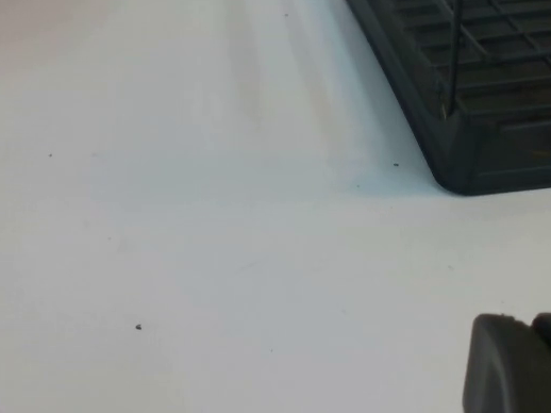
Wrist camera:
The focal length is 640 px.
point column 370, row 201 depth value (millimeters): 345
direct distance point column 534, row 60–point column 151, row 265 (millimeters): 277
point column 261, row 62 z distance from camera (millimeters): 472
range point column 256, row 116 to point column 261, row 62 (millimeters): 73
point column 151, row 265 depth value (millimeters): 318
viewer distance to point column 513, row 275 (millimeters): 300
